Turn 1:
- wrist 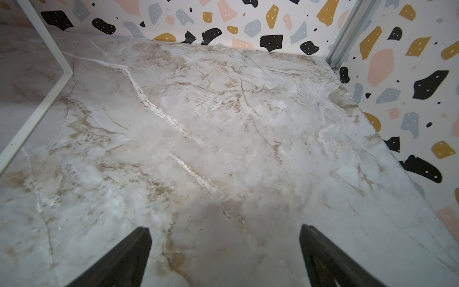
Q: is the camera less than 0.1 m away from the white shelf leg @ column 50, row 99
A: no
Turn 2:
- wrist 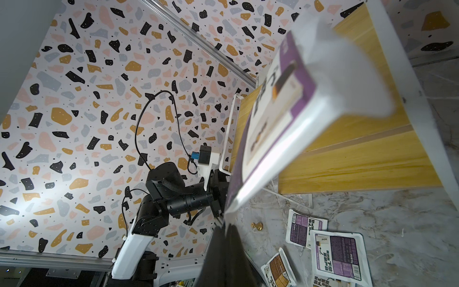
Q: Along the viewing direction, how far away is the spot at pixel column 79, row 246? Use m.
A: 0.660 m
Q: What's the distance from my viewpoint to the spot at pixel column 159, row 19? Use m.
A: 0.696 m
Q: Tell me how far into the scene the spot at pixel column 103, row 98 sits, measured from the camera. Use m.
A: 0.659 m
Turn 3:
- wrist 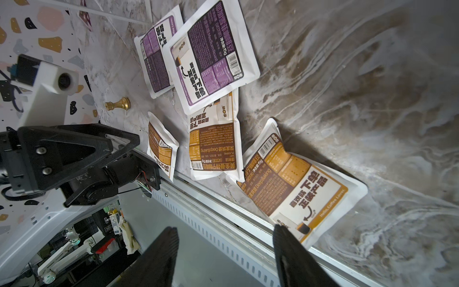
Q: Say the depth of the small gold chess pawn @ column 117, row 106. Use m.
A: 0.372 m
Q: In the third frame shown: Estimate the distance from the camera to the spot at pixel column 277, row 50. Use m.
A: 0.159 m
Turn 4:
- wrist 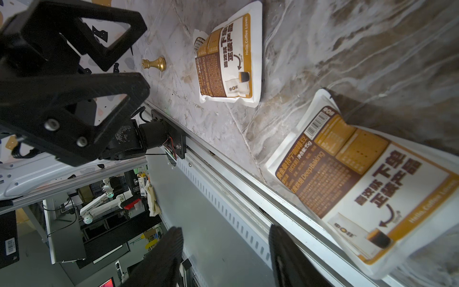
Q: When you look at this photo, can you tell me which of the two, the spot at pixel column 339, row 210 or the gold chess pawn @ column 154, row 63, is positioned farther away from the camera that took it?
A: the gold chess pawn @ column 154, row 63
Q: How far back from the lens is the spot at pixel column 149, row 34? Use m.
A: 0.393 m
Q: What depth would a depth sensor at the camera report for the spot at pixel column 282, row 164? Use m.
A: 0.159 m
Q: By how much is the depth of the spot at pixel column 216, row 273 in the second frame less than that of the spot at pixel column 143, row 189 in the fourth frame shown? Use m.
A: 0.777 m
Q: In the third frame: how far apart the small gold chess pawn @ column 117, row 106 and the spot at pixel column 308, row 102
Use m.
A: 0.398 m
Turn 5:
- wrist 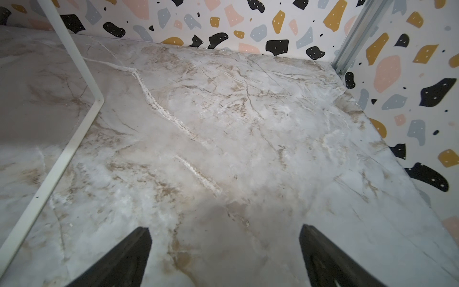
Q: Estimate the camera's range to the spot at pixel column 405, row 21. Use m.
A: 0.288 m
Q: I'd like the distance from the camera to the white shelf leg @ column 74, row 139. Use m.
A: 0.191 m
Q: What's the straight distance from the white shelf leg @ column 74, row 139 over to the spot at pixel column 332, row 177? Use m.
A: 0.313 m
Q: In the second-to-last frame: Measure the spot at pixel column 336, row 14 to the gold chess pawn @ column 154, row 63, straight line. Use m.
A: 0.345 m
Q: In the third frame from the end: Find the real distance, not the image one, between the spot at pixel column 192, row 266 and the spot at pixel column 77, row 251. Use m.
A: 1.088 m
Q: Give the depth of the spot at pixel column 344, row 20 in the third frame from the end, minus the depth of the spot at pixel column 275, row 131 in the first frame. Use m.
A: -0.101 m
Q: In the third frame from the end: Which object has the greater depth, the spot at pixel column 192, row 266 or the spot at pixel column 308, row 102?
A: the spot at pixel column 192, row 266
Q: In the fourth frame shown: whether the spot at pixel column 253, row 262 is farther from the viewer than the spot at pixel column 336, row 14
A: yes
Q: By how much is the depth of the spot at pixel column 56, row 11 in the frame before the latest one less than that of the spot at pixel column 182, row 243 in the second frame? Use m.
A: 0.703 m
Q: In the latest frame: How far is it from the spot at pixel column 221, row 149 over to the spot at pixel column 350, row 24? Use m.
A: 0.390 m
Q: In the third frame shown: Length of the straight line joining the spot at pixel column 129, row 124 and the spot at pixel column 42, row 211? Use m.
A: 0.234 m
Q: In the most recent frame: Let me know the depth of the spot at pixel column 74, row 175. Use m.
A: 0.168 m
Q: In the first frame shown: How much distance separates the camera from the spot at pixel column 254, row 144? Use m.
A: 0.208 m
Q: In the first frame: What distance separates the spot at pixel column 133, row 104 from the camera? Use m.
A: 0.230 m
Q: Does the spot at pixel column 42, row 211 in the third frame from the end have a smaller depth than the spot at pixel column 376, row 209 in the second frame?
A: yes
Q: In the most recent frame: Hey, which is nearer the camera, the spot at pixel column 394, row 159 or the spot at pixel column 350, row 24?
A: the spot at pixel column 394, row 159
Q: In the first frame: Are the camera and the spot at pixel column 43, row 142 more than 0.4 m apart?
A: no
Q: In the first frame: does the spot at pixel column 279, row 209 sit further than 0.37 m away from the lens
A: no
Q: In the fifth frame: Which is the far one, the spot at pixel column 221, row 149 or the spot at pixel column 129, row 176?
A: the spot at pixel column 221, row 149
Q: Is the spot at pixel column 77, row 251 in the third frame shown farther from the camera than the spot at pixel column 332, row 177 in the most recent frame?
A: yes
